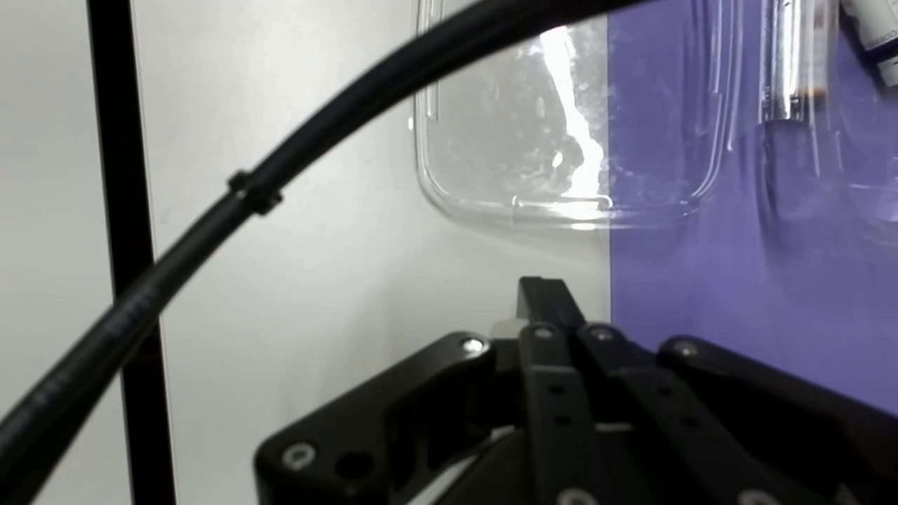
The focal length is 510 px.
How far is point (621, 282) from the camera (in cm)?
25.2
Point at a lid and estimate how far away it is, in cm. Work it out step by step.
Location: (553, 149)
Edge pixels: (414, 123), (728, 110)
Size in pixels = √((728 - 414)² + (123 - 110)²) = 314 px
Real size ≈ 15.9 cm
Distance from the camera = focal length · real size / size in pixels = 510 · 15.9 / 314 = 25.8 cm
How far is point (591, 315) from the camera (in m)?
0.249
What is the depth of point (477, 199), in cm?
24.6
